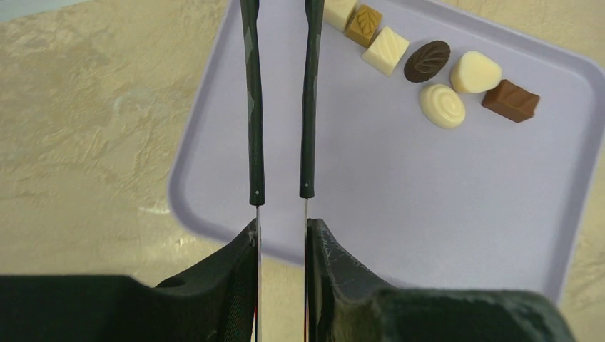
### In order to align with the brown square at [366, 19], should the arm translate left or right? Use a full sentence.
For alignment with the brown square at [366, 19], the direction of travel is right.

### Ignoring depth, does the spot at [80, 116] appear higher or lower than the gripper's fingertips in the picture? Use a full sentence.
The spot at [80, 116] is higher in the picture.

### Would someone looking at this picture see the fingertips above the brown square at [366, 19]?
No.

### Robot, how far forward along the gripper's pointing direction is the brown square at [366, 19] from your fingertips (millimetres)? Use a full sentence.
The approach depth from the fingertips to the brown square at [366, 19] is about 150 mm.

